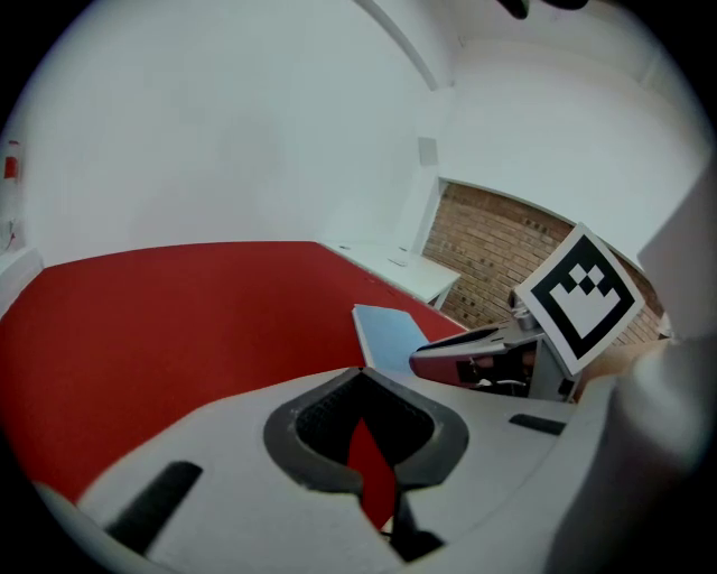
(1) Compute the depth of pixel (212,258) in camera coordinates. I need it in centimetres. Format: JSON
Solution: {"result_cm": 40.2}
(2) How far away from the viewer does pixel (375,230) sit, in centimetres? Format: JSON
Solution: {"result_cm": 114.5}
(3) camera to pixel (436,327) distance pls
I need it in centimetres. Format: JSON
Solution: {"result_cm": 40.5}
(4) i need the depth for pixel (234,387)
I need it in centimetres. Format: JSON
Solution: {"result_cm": 16.0}
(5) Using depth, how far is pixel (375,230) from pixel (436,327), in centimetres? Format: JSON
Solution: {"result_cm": 89.8}
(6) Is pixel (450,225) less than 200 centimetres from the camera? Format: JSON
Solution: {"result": true}
